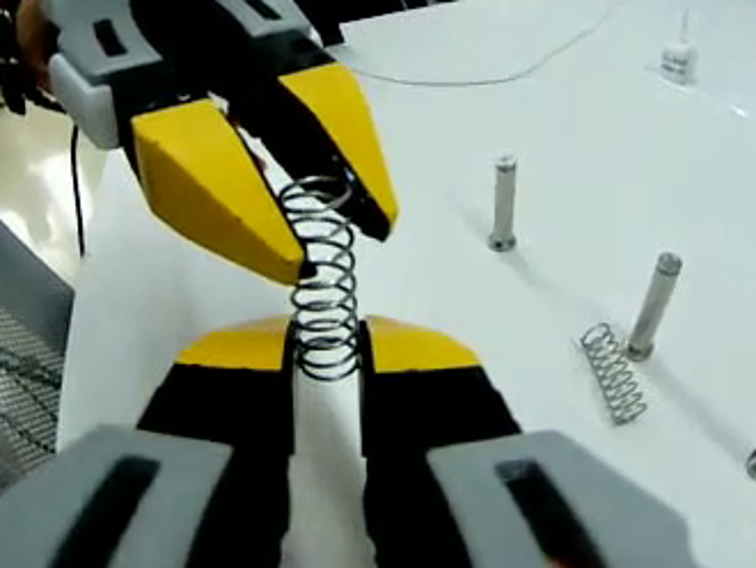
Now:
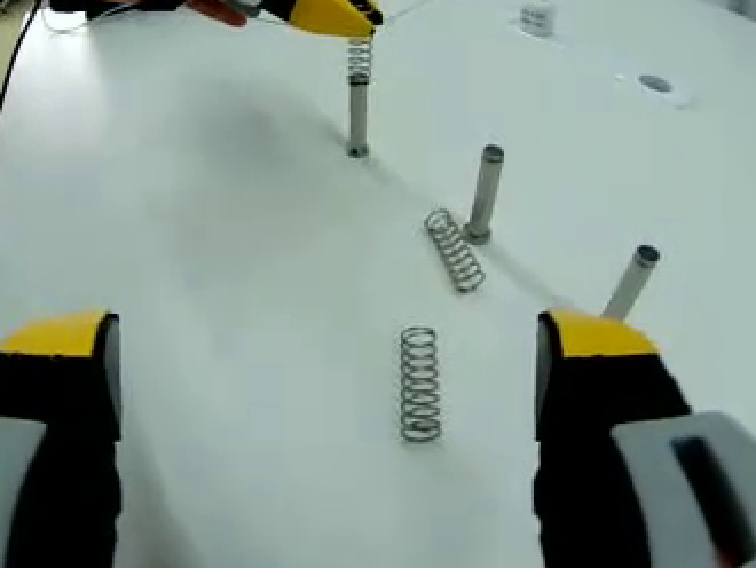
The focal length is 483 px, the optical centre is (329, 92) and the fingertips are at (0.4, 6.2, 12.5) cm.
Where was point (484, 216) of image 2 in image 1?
[648, 331]
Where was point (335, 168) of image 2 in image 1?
[477, 264]
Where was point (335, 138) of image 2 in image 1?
[476, 227]
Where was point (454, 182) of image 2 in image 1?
[609, 281]
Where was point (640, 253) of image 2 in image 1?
out of view
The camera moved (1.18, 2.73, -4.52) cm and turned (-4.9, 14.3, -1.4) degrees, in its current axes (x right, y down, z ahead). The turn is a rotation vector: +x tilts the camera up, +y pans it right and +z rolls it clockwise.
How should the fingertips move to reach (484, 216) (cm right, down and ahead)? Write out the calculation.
In image 1: (648, 331)
Lens distortion: too large to triangulate
Estimated depth ≈ 24.5 cm
Right of the camera ≈ 8.3 cm
Down from the camera ≈ 6.7 cm
Offset = (right, down, depth) - fingertips = (8.3, 6.7, 24.5) - (0.4, 6.2, 12.5) = (7.9, 0.5, 12.0) cm
Between the fingers? no
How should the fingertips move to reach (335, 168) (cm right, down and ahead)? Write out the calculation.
In image 1: (477, 264)
Lens distortion: too large to triangulate
Estimated depth ≈ 31.8 cm
Right of the camera = (x - centre x) * depth / focal length = (335 - 329) * 31.8 / 483 = 0.4 cm
Down from the camera = (y - centre y) * depth / focal length = (168 - 92) * 31.8 / 483 = 5.0 cm
Offset = (right, down, depth) - fingertips = (0.4, 5.0, 31.8) - (0.4, 6.2, 12.5) = (0.0, -1.2, 19.3) cm
Between the fingers? no
